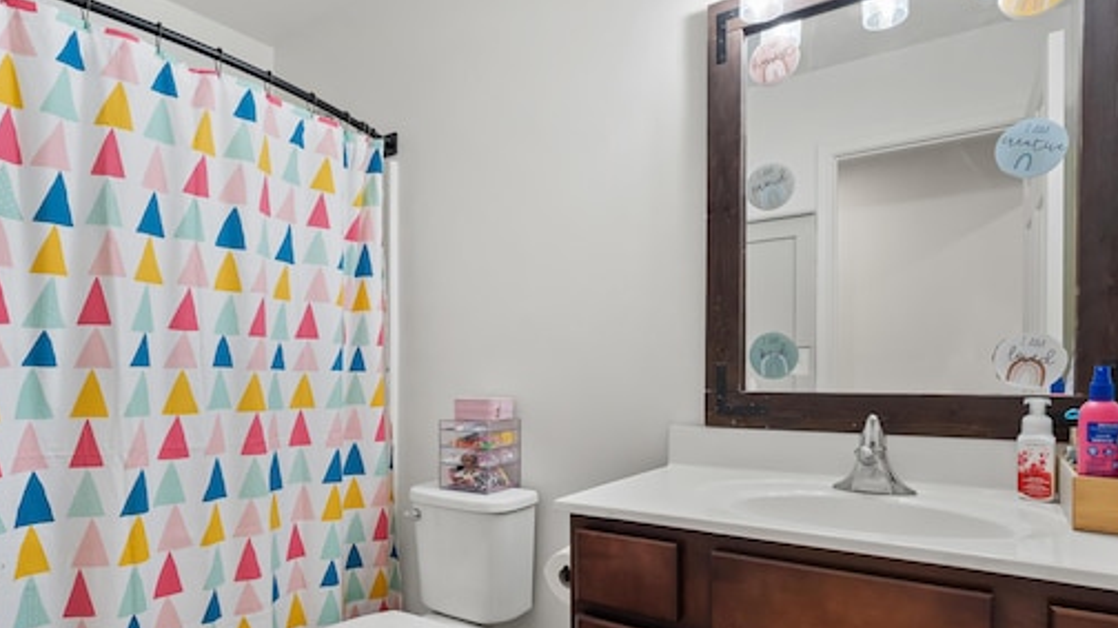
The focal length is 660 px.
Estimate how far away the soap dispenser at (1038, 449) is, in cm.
117.2
